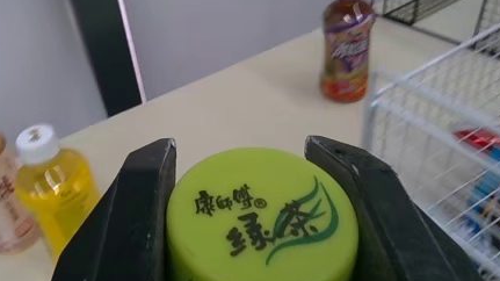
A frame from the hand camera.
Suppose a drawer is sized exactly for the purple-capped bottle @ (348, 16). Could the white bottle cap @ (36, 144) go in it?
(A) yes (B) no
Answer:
A
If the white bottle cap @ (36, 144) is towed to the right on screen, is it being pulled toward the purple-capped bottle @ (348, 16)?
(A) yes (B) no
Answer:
A
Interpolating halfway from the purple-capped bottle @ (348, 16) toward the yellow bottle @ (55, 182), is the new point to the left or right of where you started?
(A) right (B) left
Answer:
B
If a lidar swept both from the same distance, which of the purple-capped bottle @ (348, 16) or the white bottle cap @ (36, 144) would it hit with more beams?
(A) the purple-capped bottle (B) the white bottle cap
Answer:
A
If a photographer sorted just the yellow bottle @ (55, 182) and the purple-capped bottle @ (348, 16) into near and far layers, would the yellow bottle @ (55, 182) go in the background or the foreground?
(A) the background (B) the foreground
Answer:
B
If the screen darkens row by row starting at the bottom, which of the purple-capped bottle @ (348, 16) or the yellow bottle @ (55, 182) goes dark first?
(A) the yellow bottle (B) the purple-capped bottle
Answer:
A
